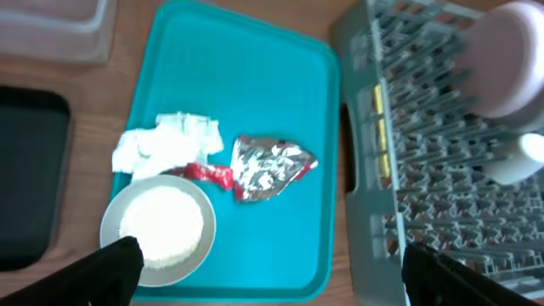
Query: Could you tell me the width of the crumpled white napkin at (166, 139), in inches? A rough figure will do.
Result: Approx. 3 inches
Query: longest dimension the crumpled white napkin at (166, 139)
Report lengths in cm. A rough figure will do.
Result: Approx. 13 centimetres
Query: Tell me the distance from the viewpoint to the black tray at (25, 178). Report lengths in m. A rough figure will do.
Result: Approx. 0.31 metres
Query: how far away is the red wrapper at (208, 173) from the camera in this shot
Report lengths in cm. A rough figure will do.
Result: Approx. 37 centimetres
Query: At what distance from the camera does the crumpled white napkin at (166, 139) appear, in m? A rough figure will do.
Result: Approx. 0.33 metres
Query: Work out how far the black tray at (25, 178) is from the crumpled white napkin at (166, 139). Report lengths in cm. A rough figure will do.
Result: Approx. 16 centimetres
